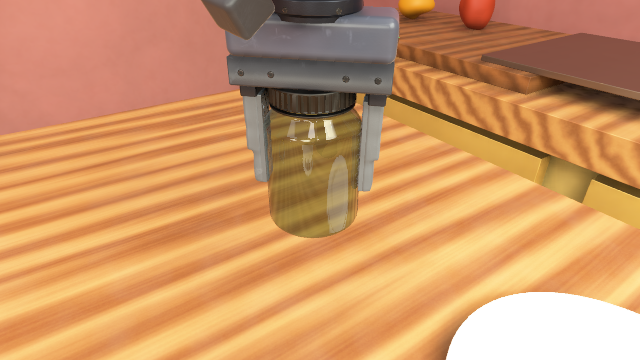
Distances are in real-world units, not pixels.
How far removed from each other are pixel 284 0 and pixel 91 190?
0.501m

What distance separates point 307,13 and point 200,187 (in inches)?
16.94

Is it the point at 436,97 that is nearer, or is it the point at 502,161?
the point at 502,161

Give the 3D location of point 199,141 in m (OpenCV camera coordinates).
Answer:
(-0.223, -0.071, 0.757)

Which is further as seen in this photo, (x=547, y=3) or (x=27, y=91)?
(x=27, y=91)

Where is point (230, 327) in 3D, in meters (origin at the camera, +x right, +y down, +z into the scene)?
(-0.087, 0.144, 0.398)

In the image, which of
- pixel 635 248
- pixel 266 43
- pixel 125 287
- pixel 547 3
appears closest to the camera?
pixel 266 43

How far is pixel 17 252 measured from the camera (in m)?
0.488

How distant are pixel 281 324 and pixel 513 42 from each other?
1132mm

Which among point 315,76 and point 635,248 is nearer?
point 315,76

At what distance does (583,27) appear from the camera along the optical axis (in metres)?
1.335

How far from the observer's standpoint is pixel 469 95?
949 millimetres

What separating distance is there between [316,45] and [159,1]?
194.1 cm

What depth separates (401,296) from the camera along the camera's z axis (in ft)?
1.426

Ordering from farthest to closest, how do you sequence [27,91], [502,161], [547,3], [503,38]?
[27,91] > [547,3] > [503,38] > [502,161]

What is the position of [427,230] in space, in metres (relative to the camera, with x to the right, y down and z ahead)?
(0.140, 0.066, 0.533)

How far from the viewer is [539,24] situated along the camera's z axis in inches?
56.80

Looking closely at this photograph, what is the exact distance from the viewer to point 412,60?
1.147 meters

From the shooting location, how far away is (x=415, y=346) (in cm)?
38.1

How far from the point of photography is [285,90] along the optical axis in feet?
0.904

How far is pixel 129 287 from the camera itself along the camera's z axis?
1.449ft

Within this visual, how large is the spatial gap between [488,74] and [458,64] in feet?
0.289

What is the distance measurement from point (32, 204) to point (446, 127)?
0.881 meters
